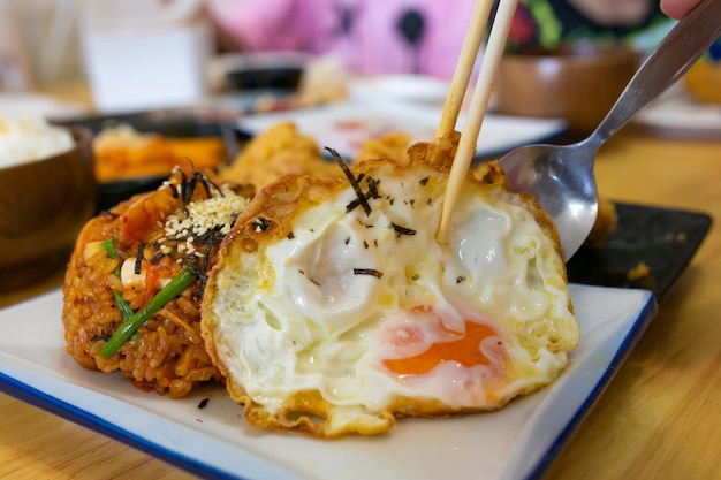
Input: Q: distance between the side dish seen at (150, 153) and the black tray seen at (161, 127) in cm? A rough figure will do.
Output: 11
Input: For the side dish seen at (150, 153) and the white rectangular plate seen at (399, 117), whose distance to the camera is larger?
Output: white rectangular plate
